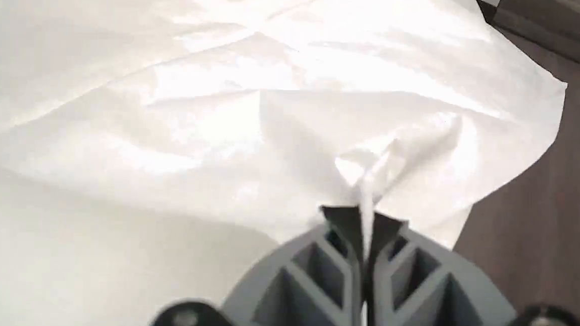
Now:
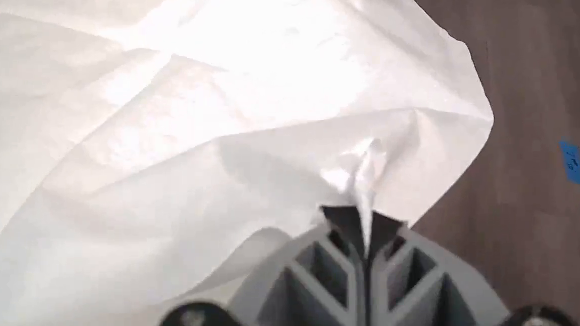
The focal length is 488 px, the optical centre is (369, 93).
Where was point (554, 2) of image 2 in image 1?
out of view
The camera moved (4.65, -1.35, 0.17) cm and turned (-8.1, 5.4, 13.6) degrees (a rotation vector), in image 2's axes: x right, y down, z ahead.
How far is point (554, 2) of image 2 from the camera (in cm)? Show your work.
In image 1: out of view, so can't triangulate
Estimated depth: about 194.3 cm
